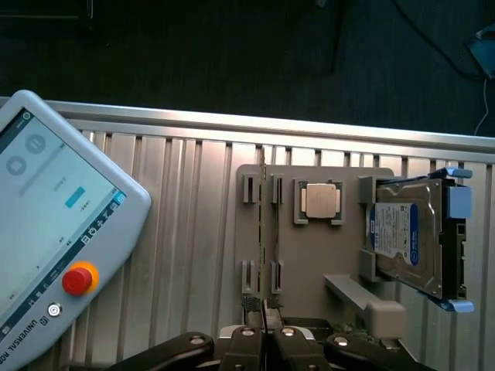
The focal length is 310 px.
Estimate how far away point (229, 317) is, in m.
0.391
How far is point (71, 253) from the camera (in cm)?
35.9
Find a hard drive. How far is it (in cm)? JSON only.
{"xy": [416, 231], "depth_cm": 28.3}
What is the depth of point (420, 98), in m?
1.298
